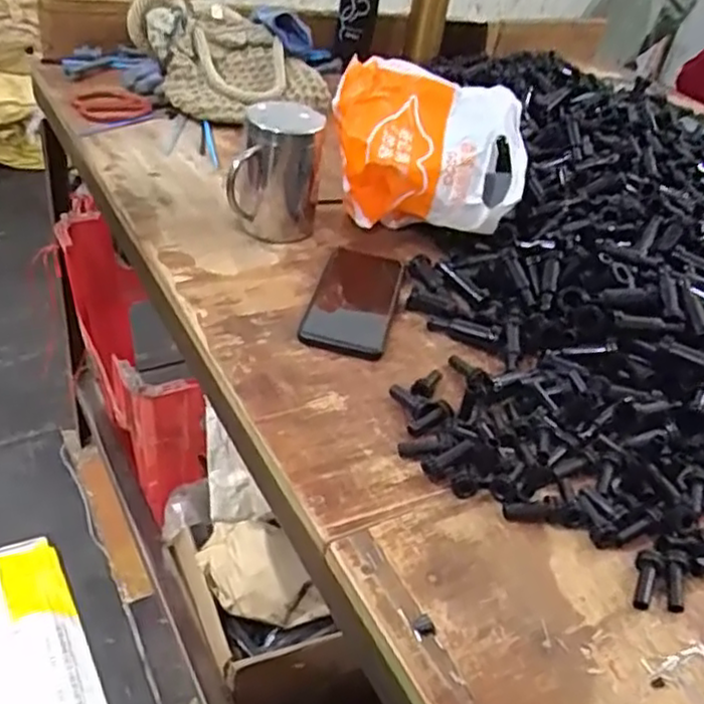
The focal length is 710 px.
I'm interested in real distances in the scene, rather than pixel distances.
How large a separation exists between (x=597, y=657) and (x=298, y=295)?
38.1cm

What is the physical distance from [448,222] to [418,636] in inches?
16.79

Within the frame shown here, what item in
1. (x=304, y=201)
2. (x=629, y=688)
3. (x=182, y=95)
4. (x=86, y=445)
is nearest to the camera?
(x=629, y=688)

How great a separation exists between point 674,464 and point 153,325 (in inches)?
43.43

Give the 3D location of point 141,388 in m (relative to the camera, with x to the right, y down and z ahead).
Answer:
(-0.255, 0.044, 0.859)

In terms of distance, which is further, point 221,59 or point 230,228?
point 221,59

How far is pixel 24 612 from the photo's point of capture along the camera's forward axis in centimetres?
110.8

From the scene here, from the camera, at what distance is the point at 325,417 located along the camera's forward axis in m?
0.529

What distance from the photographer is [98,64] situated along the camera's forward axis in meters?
0.987

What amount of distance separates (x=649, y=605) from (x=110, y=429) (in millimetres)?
1070

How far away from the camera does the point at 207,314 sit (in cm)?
60.5

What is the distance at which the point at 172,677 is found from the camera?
3.543 ft

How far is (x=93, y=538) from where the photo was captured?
1257mm

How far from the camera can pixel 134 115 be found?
2.983 feet

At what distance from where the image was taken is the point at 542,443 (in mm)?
527

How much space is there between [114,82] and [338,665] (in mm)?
848

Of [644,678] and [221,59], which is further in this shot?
[221,59]

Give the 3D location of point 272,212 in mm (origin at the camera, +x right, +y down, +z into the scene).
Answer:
(-83, -144, 734)

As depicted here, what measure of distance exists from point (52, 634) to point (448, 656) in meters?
0.903

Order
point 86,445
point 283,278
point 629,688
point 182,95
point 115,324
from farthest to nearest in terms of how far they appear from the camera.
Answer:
1. point 86,445
2. point 115,324
3. point 182,95
4. point 283,278
5. point 629,688

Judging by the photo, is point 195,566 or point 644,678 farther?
point 195,566

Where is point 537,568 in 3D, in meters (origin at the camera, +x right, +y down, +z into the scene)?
(0.118, 0.138, 0.451)

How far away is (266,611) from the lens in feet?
3.105
